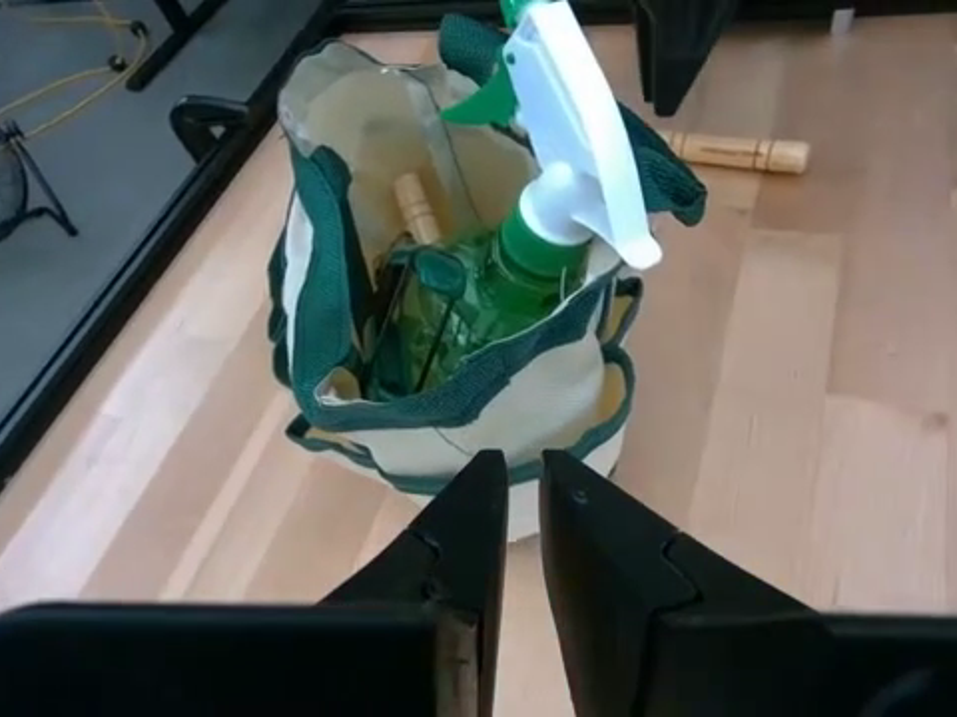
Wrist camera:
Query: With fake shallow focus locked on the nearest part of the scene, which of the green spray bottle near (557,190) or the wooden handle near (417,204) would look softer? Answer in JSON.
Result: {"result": "the wooden handle"}
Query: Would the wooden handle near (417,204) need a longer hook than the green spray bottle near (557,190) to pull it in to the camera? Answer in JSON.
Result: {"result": "yes"}
